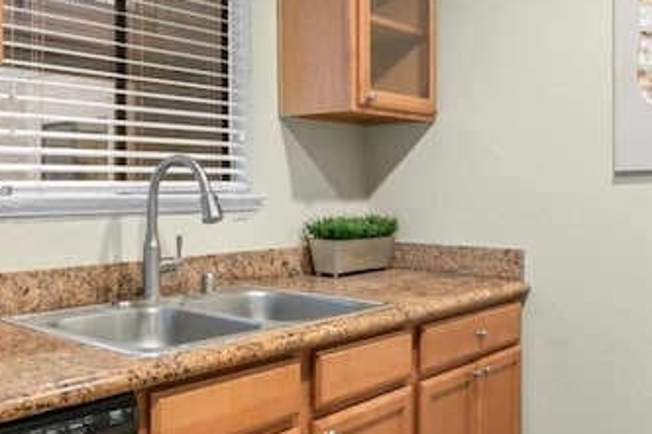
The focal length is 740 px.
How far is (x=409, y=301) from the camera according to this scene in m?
2.07

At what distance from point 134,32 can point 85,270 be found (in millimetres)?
704

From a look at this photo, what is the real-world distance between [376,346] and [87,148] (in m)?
0.94

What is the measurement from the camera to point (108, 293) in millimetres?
1971

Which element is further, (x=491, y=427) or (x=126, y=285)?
(x=491, y=427)

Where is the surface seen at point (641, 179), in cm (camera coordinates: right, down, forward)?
(96, -12, 237)

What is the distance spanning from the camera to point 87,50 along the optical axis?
1.98 m

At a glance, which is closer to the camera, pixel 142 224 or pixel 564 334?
pixel 142 224

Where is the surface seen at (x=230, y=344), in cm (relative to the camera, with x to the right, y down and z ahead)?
(-19, 25, 146)

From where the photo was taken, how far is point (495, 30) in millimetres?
2638

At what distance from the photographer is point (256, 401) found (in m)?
1.54

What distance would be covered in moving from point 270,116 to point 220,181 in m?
0.30

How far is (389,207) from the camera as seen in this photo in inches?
114

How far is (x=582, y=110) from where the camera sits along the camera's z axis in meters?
2.47

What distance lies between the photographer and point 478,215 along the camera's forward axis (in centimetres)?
269

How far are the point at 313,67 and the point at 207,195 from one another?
31.5 inches

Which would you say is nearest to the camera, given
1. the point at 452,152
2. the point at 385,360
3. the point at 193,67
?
the point at 385,360

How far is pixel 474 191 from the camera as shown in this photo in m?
2.70

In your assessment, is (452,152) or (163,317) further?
(452,152)

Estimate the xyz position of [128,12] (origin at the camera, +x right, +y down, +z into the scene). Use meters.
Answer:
(-0.57, -0.59, 2.09)

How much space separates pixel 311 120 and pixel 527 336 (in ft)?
3.43

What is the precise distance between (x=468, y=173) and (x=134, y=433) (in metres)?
1.74

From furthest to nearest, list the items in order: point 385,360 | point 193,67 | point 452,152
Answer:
point 452,152
point 193,67
point 385,360
